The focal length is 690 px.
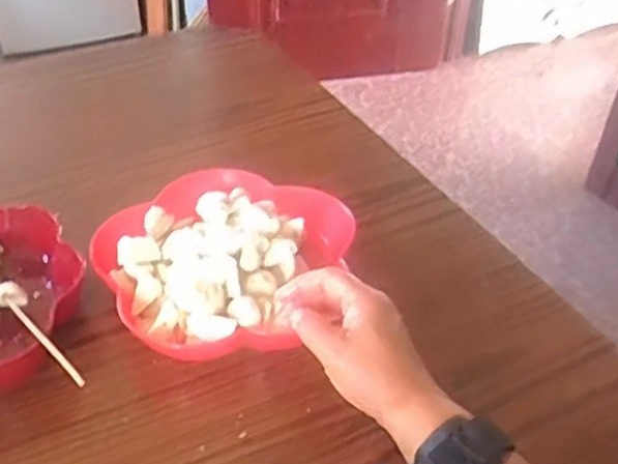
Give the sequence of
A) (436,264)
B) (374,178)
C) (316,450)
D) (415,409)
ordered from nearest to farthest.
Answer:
(415,409) < (316,450) < (436,264) < (374,178)

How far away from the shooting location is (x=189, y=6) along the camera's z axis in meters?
2.41

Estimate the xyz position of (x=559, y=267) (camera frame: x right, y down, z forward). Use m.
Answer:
(0.584, 0.086, 1.685)

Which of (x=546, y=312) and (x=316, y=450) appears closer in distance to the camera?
(x=316, y=450)

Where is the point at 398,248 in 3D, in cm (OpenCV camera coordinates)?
(7.5, 1.4, 60.0)

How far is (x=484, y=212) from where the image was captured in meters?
1.83

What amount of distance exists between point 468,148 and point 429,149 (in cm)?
11.5

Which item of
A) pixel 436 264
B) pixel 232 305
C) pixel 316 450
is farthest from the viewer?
pixel 436 264

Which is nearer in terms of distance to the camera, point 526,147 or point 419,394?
point 419,394

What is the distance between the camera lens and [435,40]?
2581 mm

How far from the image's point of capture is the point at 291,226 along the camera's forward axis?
1.874ft

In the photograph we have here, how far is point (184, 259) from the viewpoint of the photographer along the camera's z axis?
0.54m

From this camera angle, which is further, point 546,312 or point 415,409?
point 546,312

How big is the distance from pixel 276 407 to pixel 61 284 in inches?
7.78

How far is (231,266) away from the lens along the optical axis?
1.682 feet

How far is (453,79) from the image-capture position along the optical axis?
2.52 metres

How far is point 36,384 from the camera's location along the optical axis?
486 mm

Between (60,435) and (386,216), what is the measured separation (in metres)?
0.33

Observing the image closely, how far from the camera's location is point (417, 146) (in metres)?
2.14

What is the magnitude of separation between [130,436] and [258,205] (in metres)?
0.24

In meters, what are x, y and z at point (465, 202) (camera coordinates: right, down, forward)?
(0.409, -0.075, 1.884)

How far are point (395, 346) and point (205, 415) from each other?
5.70 inches

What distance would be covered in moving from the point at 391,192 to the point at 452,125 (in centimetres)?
167.6
